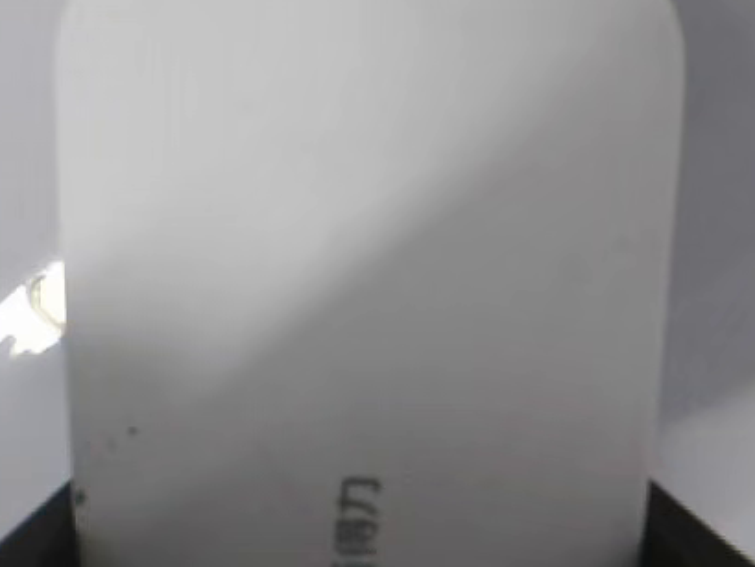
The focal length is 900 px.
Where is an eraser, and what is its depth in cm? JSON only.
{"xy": [368, 386], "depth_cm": 9.1}
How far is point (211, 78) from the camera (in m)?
0.087
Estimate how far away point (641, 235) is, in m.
0.090
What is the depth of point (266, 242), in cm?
8.9
